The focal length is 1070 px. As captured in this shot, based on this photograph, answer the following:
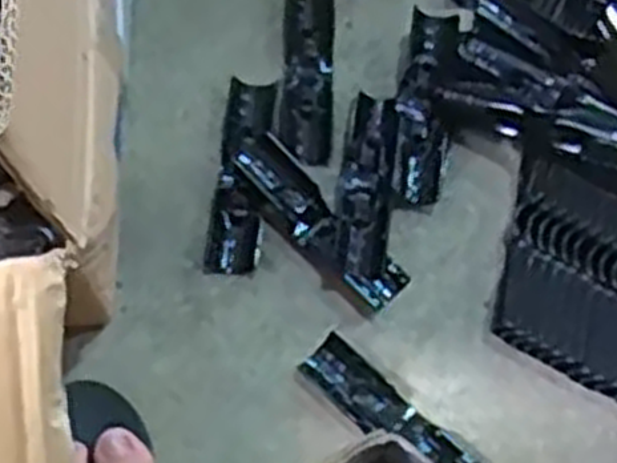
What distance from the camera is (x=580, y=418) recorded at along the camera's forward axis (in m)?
0.631

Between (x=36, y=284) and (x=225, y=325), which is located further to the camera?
(x=225, y=325)

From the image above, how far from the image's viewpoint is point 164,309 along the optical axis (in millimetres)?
649

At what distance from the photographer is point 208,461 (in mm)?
623

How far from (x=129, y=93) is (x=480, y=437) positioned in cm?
31.1

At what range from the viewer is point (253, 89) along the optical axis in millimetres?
684

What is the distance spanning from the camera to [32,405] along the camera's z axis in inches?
20.47

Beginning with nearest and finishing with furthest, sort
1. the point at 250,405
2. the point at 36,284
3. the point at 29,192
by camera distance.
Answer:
the point at 29,192 < the point at 36,284 < the point at 250,405

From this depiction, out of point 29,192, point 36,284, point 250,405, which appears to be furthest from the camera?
point 250,405

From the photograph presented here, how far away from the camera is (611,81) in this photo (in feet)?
2.205

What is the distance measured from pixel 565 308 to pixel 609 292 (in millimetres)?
27

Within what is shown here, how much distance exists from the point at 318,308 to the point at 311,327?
0.042 ft

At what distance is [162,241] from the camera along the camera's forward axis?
0.659 metres

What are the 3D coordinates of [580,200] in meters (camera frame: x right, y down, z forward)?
(0.164, -0.019, 0.644)

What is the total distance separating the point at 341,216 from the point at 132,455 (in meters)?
0.188

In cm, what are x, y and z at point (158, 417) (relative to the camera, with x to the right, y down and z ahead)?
(-8.8, 10.8, 62.9)

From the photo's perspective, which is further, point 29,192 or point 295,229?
point 295,229

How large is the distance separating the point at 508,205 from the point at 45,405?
312 millimetres

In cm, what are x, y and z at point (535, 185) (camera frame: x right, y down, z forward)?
(13.9, -2.8, 65.4)

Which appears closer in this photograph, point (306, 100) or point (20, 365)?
point (20, 365)

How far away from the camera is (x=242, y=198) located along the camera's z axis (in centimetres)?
66.4

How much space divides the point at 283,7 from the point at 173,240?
17.8 cm

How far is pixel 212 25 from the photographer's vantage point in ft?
2.341
